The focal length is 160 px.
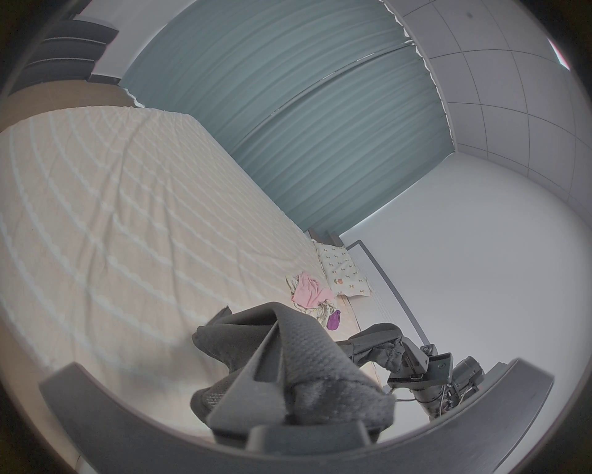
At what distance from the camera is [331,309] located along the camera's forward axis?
73.6cm

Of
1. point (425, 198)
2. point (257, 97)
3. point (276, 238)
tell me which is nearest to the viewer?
point (276, 238)

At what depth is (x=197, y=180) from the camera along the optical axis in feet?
1.952

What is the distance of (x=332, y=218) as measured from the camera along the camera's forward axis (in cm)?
202.4

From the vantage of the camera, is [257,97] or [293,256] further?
[257,97]

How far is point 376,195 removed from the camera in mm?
1892

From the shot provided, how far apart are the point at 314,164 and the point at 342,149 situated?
1.133ft

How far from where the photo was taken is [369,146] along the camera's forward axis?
5.056 ft

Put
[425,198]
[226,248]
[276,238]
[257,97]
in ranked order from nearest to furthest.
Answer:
[226,248]
[276,238]
[257,97]
[425,198]

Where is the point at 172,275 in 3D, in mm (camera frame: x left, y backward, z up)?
(276, -299, -87)

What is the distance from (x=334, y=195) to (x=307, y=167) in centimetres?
47.6

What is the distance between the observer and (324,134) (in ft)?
4.760

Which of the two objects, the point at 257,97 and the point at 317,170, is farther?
the point at 317,170

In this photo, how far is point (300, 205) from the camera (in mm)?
1868

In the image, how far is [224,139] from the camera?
1353mm

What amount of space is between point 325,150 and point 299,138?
0.303 meters

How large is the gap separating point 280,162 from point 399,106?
1.533 m

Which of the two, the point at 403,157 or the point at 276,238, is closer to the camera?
the point at 276,238

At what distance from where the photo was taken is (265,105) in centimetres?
123.0

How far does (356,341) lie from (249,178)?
132.7 centimetres

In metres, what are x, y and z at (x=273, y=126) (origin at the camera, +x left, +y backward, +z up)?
(0.217, -1.360, 1.065)

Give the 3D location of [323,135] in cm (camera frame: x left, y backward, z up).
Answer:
(-29.0, -145.3, 103.5)

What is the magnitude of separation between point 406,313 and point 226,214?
1402 mm
